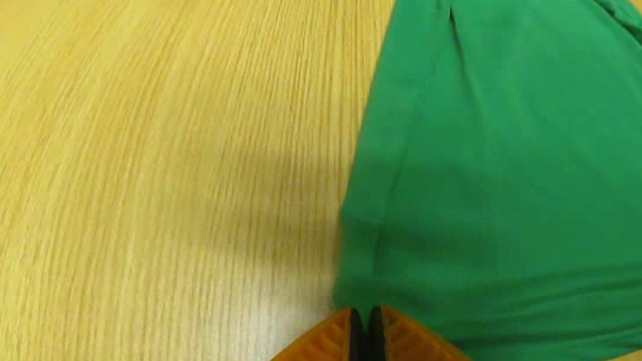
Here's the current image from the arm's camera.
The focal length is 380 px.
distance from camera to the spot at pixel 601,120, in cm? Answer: 18.4 cm
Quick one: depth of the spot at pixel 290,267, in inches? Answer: 6.0 in
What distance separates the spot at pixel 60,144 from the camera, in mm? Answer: 163 mm
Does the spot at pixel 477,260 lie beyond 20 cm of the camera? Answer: No
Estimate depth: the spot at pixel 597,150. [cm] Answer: 17.5 cm
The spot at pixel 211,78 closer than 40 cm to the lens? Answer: Yes
